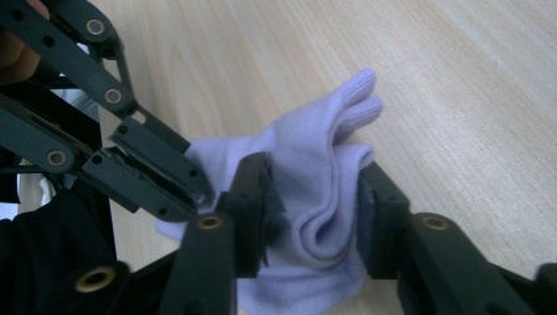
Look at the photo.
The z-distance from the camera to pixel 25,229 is 27.0 cm.
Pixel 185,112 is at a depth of 15.9 cm.
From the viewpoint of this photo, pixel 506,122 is 10.0 cm away.
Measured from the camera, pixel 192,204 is 10.5 cm away.
